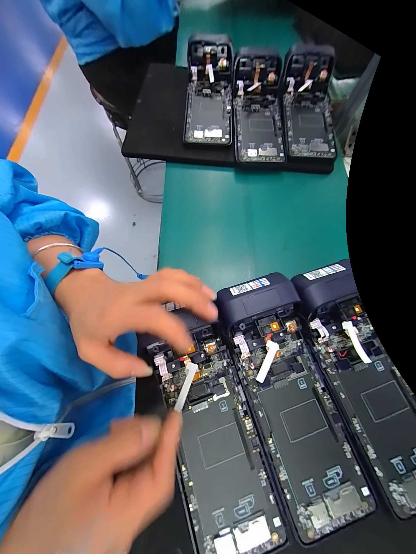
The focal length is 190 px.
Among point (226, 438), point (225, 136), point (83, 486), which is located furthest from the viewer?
point (225, 136)

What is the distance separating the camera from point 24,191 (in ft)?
0.752

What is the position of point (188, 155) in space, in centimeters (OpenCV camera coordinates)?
(-3.3, -20.1, 30.7)

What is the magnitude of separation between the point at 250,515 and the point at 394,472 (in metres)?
0.135

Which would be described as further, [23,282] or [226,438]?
[226,438]

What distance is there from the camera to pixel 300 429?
0.179m

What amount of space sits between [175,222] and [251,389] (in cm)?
37.3

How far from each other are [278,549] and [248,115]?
1.712ft

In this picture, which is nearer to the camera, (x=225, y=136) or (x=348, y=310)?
(x=348, y=310)

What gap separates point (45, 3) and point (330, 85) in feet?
2.735

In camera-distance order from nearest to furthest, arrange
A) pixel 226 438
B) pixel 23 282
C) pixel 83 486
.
pixel 83 486
pixel 23 282
pixel 226 438

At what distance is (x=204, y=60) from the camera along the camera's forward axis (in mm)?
315

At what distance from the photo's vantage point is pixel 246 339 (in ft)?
0.631

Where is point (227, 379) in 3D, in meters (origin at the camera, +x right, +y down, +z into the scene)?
(0.020, 0.106, 0.193)

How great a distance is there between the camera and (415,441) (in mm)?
174

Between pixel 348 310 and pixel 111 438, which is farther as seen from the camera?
pixel 348 310

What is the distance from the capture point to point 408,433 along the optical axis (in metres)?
0.177

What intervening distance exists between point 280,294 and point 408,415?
0.172m

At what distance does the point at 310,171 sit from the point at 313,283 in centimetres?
22.0

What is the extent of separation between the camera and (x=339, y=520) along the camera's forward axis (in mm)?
159

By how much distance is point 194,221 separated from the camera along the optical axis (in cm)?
43.5

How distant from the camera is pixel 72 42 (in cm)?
57.0

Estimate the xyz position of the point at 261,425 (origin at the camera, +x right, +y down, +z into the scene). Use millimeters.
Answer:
(52, 144, 180)
